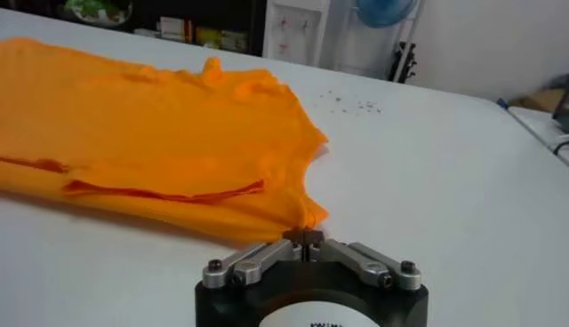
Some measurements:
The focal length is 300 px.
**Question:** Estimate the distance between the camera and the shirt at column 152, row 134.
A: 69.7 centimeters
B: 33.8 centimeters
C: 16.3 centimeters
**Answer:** B: 33.8 centimeters

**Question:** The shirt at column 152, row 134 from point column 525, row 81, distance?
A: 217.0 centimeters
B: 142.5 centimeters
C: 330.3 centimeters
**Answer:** A: 217.0 centimeters

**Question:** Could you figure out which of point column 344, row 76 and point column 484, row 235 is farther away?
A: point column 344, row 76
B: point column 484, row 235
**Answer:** A: point column 344, row 76

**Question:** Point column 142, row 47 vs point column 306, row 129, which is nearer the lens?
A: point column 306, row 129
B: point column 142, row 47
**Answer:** A: point column 306, row 129

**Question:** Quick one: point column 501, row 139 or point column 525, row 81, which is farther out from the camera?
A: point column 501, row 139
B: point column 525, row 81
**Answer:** B: point column 525, row 81

